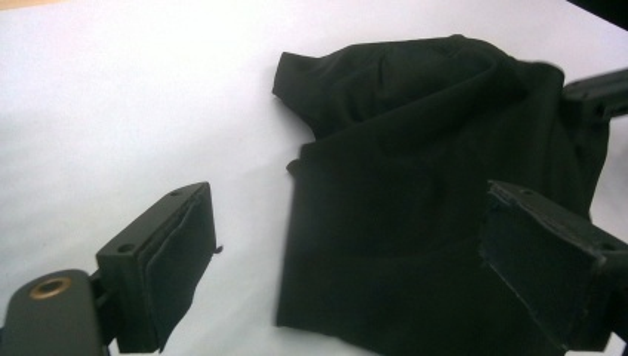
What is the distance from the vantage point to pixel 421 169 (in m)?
0.200

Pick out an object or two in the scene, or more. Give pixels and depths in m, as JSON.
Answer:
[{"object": "cloth", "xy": [415, 186], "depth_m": 0.194}]

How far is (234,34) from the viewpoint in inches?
10.30

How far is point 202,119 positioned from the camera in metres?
0.205

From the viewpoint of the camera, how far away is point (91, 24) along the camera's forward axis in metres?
0.241

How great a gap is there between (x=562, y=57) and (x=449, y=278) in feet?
1.008

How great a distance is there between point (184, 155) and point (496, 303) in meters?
0.183

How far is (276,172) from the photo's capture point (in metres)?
0.190

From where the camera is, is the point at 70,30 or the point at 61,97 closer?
the point at 61,97

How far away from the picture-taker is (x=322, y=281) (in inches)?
6.20

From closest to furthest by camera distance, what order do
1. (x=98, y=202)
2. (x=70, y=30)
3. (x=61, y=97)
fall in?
(x=98, y=202)
(x=61, y=97)
(x=70, y=30)

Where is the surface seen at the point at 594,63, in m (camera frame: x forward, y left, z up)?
(0.331, -0.293, 0.119)

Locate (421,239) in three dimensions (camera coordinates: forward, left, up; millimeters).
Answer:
(176, -60, -34)

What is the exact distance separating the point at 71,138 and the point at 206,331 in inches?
5.31

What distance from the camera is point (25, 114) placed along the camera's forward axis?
0.186 meters

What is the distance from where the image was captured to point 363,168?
0.193 metres

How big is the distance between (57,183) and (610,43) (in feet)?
1.753

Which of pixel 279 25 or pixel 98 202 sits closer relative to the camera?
pixel 98 202
